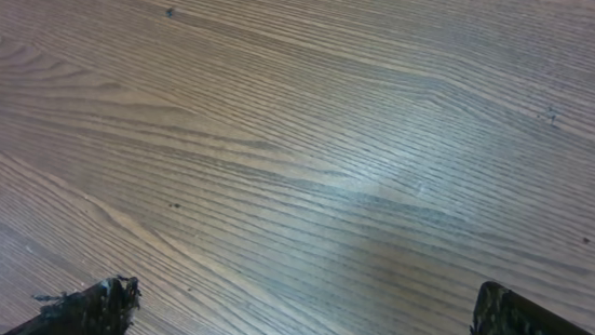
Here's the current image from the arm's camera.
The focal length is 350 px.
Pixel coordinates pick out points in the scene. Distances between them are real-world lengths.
Compute the norm of the vector from the spot at (494, 242) to the spot at (8, 26). Reply in plain English.
=> In the real scene, the spot at (494, 242) and the spot at (8, 26) are separated by 22.4 in, point to point.
From this vantage point, how far off is the spot at (546, 186)? Reply in plain English.
=> The spot at (546, 186) is at a depth of 10.2 in.
Depth estimate for the spot at (294, 106), please. Reply in plain English.
=> Measured from the camera, the spot at (294, 106) is 12.6 in away.
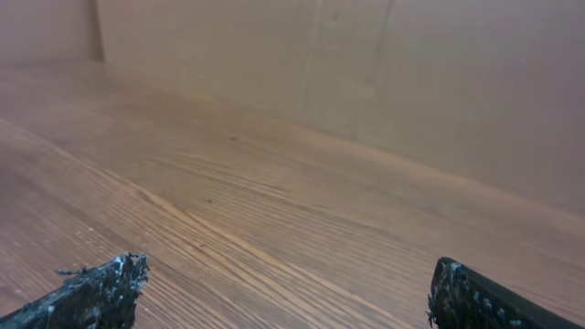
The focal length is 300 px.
Compute the norm of the vector from the spot at (341, 144) to the spot at (294, 281). Reply in plain English.
=> In the real scene, the spot at (341, 144) and the spot at (294, 281) are separated by 14.5 in, point to point.
From this vantage point, how far off is the spot at (313, 171)? Reply in plain English.
=> The spot at (313, 171) is at a depth of 19.8 in.
Depth estimate for the spot at (294, 281), please. Reply in plain English.
=> Measured from the camera, the spot at (294, 281) is 11.8 in away.
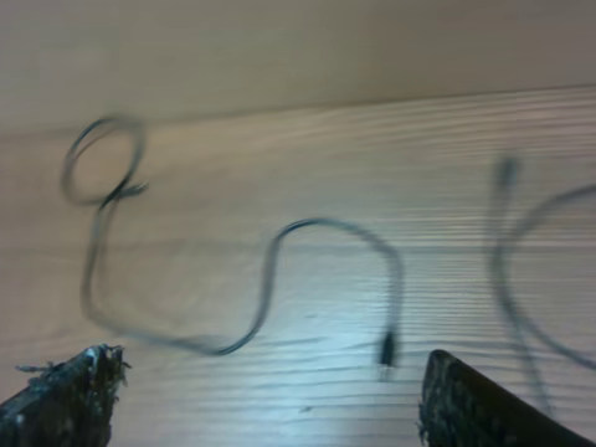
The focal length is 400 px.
Compute the norm of the vector from the spot at (239, 116) to the spot at (179, 58). Reply in plain English.
=> In the real scene, the spot at (239, 116) and the spot at (179, 58) are separated by 4.1 in, point to point.
From this vantage point, how far off is the spot at (247, 257)? Reply in plain English.
=> The spot at (247, 257) is at a depth of 16.4 in.
Depth estimate for the spot at (239, 116), please. Reply in plain English.
=> Measured from the camera, the spot at (239, 116) is 19.0 in away.
